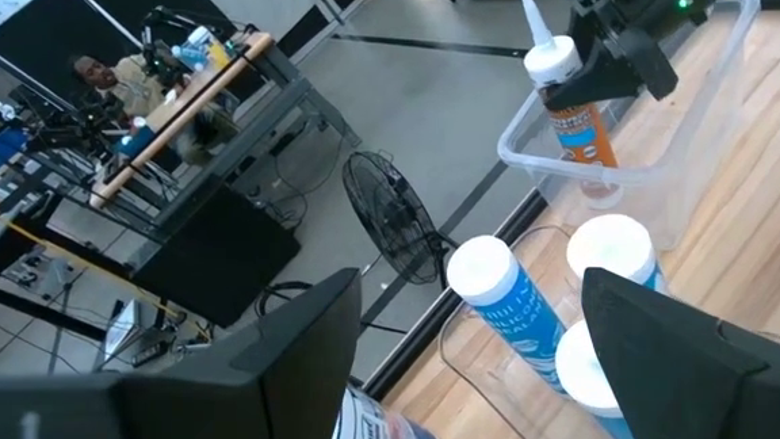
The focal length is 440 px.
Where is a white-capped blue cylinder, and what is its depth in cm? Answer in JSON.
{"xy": [488, 277], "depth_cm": 29.0}
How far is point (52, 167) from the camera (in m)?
2.36
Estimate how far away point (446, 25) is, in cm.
338.6
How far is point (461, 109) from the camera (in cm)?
253.1
